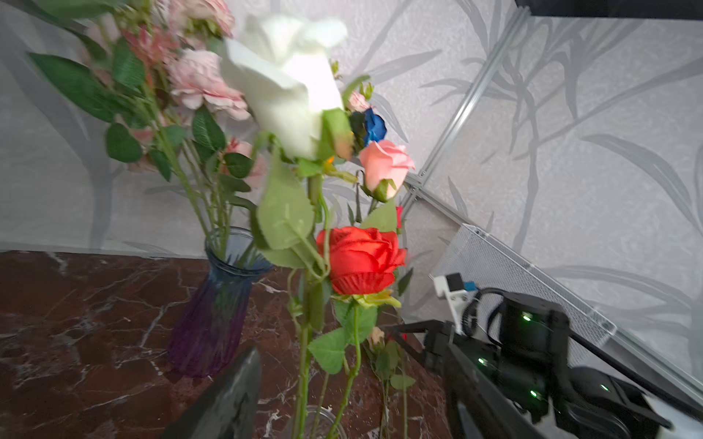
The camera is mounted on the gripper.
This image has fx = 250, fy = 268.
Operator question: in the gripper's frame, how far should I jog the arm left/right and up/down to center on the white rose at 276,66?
Move the gripper 1.0 in left and 3.7 in up.

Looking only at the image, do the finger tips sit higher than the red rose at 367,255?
No.

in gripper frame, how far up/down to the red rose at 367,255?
The TCP, moving up or down in the end effector's frame to center on the red rose at 367,255, needs to go 0.9 in down.

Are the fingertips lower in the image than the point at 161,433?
No.

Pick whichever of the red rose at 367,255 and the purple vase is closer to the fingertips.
The red rose is nearest.

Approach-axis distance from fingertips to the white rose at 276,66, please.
1.7 in forward.

